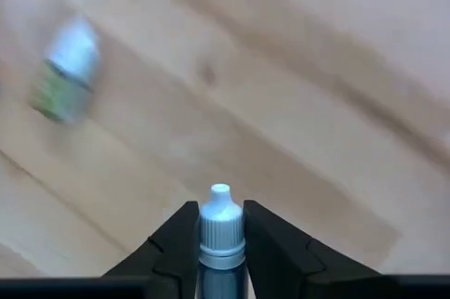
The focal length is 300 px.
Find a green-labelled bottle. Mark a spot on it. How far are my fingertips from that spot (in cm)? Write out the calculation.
Where the fingertips would meet: at (228, 217), depth ≈ 10.9 cm
Green-labelled bottle: at (62, 83), depth ≈ 14.2 cm
Ahead = object depth - fingertip depth = 14.2 - 10.9 = 3.3 cm
Right of the fingertips ≈ -7.5 cm
Down from the fingertips ≈ -5.7 cm
Total distance = √(ahead² + right² + down²) = √(3.3² + (-7.5)² + (-5.7)²) = 10.0 cm
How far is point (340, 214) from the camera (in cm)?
15.1
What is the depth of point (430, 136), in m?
0.14
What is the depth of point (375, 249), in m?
0.15
